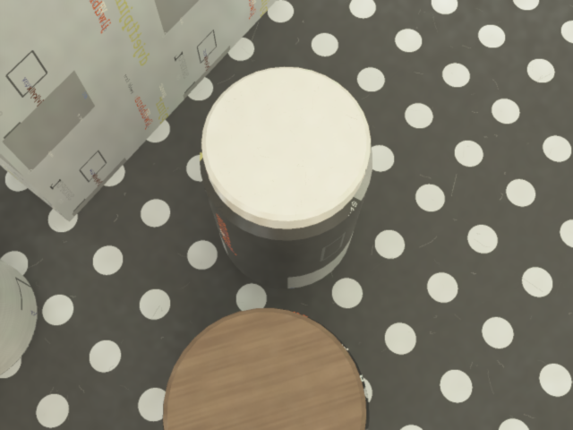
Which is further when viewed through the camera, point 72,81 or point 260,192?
point 72,81

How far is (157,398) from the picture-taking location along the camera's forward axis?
0.370m

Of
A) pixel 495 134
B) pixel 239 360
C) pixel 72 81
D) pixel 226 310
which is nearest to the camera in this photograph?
pixel 239 360

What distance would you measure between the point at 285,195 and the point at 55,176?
150 millimetres

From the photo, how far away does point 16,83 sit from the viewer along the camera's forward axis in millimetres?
285

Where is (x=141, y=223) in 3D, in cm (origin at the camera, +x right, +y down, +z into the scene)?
(-8.9, 0.5, 40.3)

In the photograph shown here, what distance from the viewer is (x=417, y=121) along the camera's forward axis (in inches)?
16.77

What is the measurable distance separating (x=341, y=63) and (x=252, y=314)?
233mm

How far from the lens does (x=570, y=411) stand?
0.368 m

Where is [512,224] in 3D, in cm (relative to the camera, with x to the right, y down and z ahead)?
(14.0, 0.6, 40.3)

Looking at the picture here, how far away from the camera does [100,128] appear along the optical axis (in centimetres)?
36.6

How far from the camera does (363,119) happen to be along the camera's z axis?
287 mm

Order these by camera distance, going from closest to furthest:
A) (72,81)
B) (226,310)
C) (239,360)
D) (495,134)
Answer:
1. (239,360)
2. (72,81)
3. (226,310)
4. (495,134)

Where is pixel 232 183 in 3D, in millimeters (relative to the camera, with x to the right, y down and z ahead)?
(-23, -13, 277)

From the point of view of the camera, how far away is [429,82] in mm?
435

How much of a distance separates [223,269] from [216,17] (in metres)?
0.153

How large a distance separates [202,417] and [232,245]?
108 mm

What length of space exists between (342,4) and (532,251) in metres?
0.210

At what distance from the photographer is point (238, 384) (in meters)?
0.253

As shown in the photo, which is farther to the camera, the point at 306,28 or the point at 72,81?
the point at 306,28

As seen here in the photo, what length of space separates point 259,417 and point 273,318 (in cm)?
3.8

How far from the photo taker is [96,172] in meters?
0.392
